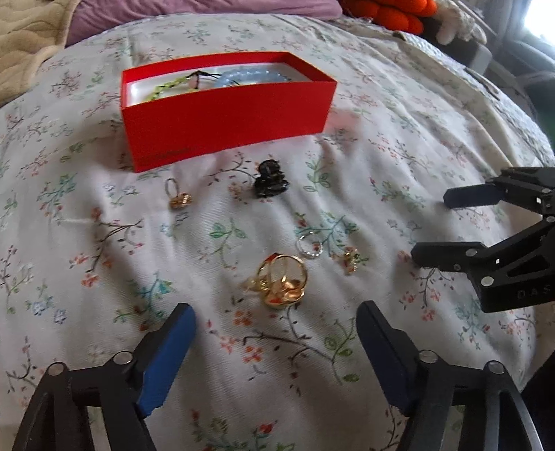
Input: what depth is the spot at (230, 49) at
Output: 32.5 centimetres
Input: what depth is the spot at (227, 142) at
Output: 19.6 centimetres
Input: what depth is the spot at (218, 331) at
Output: 12.2 centimetres
